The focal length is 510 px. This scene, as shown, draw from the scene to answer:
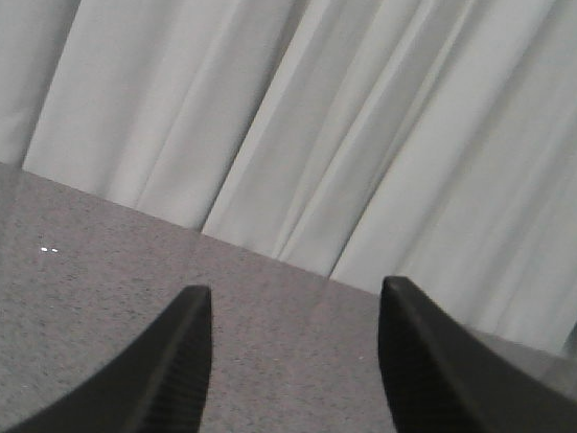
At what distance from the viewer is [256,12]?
0.68 meters

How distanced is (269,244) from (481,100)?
0.40 metres

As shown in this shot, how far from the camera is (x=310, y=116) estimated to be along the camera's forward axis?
0.77m

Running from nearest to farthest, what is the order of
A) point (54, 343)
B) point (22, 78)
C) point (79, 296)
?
1. point (54, 343)
2. point (79, 296)
3. point (22, 78)

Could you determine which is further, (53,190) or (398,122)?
(398,122)

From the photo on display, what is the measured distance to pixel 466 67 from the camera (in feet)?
2.46

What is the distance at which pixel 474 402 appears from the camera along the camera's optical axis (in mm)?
73

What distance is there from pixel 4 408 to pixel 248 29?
511 mm

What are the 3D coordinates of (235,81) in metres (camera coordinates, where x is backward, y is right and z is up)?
(-0.723, -0.075, 0.191)

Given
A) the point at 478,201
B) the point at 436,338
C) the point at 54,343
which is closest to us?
the point at 436,338

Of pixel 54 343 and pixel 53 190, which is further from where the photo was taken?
pixel 53 190

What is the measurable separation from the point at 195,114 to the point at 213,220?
0.558 feet

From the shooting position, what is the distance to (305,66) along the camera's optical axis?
71.8 cm

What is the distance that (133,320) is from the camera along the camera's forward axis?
0.57 m

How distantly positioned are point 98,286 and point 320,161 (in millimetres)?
372

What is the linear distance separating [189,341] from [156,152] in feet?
2.29

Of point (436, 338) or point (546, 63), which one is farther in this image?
point (546, 63)

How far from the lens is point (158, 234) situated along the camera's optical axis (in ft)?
2.47

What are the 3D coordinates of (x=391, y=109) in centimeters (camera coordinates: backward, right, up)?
(-76.8, 15.5, 16.1)

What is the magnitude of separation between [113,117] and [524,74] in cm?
61.7

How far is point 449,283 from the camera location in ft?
3.00

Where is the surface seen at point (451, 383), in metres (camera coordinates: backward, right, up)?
(-0.079, 0.024, -0.025)

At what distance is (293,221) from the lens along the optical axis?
2.735 ft
